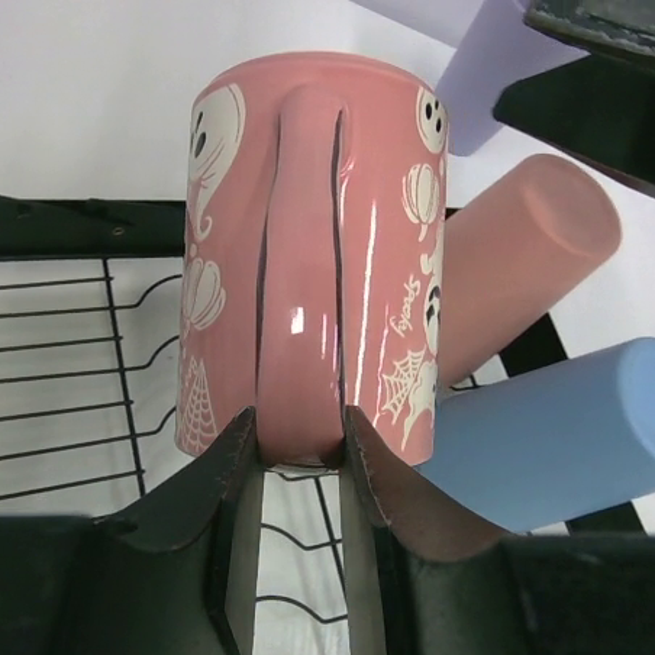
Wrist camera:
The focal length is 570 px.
Planning a pinch grasp: is the handle seen at [300, 370] narrower than the 3.1 centimeters finger gap? Answer in JSON.
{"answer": true}
I'd like the real length of the handle seen at [300, 370], please. In centimeters, please. Answer in JSON.
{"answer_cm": 9.2}
To grasp the pink ghost-print handled mug seen at [310, 310], what opening width is needed? In centimeters, please. Answer in JSON.
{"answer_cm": 7.4}
What's the z-distance of the pink ghost-print handled mug seen at [310, 310] from the camera? In centimeters, please. Answer in JSON.
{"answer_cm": 13.2}
